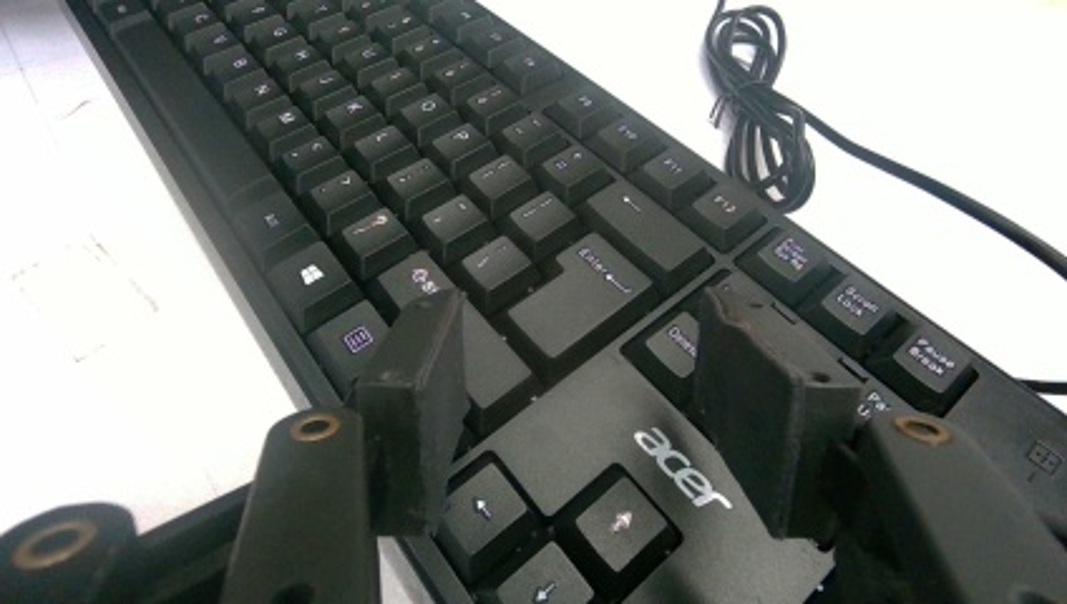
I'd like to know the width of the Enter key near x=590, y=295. approximately 0.020 metres
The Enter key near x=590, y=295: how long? approximately 0.035 metres
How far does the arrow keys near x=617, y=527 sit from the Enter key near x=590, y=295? approximately 0.053 metres
